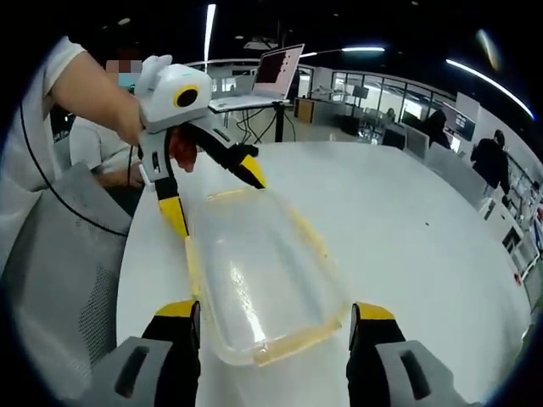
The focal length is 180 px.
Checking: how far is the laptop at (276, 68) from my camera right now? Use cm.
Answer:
52.9
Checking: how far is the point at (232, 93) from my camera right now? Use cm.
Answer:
453.1
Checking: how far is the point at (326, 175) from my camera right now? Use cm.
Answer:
41.6
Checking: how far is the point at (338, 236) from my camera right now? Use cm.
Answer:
26.6
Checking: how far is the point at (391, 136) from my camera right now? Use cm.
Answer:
301.4
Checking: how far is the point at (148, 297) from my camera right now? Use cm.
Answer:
16.8
